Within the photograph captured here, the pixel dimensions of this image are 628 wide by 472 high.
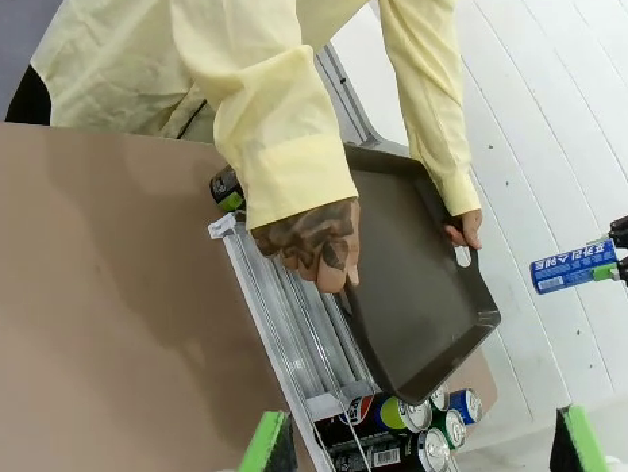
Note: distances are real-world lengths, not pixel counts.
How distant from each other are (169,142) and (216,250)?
0.15m

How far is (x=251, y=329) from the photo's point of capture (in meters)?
0.58

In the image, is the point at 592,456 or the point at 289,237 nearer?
the point at 592,456

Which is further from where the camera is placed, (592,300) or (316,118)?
(592,300)

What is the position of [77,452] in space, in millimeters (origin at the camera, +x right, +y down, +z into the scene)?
(-203, 177, 353)

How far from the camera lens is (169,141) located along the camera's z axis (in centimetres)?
60.4

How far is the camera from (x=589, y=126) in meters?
1.78

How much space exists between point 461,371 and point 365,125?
64.6 centimetres

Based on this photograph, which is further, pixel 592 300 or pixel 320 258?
pixel 592 300

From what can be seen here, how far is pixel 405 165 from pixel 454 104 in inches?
4.75

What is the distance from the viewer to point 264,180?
0.37m

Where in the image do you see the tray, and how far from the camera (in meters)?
(420, 294), 0.624 meters

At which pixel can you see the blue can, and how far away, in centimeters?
[571, 265], 62.6 centimeters

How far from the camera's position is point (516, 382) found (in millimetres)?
1995

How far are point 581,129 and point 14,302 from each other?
2.04 m

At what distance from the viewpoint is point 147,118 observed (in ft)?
2.04

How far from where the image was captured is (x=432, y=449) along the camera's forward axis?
487 millimetres

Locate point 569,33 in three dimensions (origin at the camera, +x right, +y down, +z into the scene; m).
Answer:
(1.078, -0.896, 1.792)

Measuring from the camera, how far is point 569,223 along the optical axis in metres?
1.84
